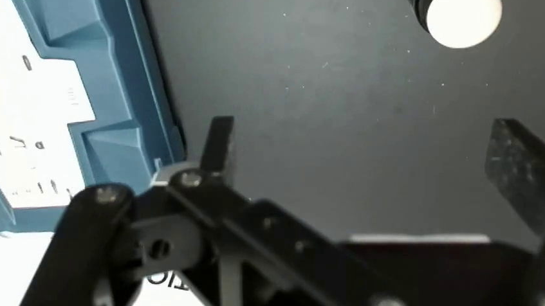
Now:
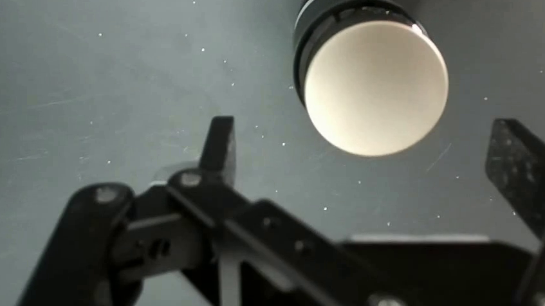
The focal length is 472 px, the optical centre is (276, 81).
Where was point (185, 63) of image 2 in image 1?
[338, 18]
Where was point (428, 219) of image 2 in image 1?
[513, 77]
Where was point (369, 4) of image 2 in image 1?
out of view
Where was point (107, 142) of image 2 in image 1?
[299, 75]
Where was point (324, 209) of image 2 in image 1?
[442, 85]
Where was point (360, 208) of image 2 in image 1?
[465, 80]
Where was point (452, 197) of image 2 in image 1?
[527, 59]
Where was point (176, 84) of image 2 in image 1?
[334, 31]
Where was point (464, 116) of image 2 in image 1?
[525, 6]
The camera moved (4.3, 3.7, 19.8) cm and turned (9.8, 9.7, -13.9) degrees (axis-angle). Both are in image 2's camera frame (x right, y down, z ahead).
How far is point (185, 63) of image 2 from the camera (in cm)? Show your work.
Match in image 1: (338, 18)
Lens distortion: small
Without the rotation = (338, 18) rotated by (-9.8, -9.7, 13.9) degrees = (262, 106)
Disparity in x = 262 - 185 = 77 px
Pixels from centre = 262 - 276 = -14 px
Depth = (focal length * move right - pixels from centre * move ahead) / disparity = (472 * 4.3 - (-14) * 19.8) / 77 = (2029.6 - (-277.2)) / 77 = 2306.8 / 77 = 30.0 cm
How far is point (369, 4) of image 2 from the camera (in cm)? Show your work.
Match in image 1: out of view, so can't triangulate
Depth by eye ≈ 20.2 cm
